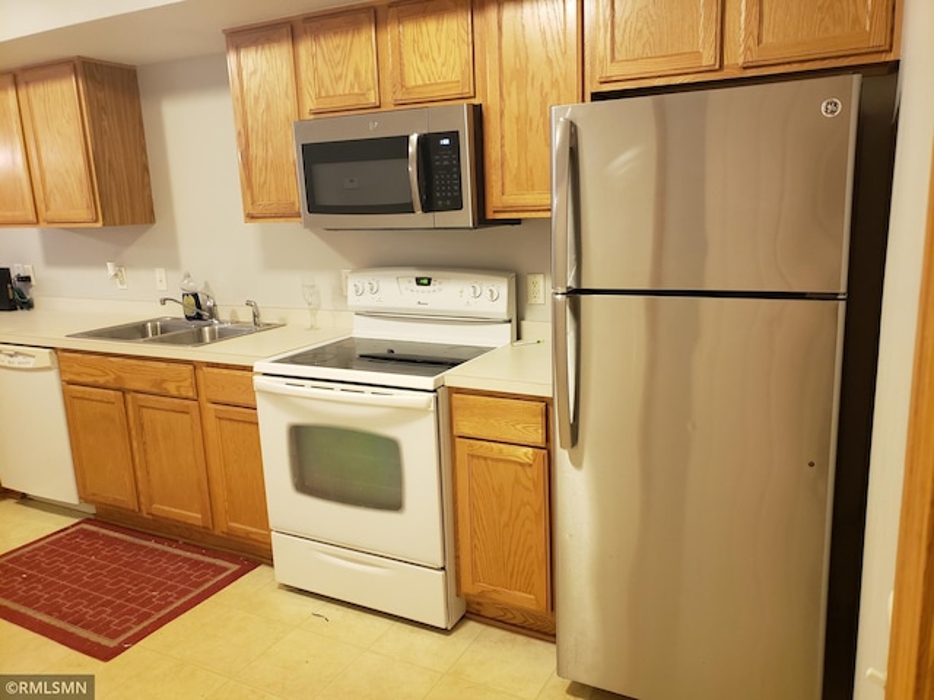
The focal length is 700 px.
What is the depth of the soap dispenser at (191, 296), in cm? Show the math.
Endpoints: (185, 273), (194, 320)
Real span ≈ 23.3 cm
Apparent span = √((194 - 185)² + (320 - 273)²) = 48 px
Distance from the camera = focal length × real span / apparent span = 700 × 23.3 / 48 = 339.8 cm
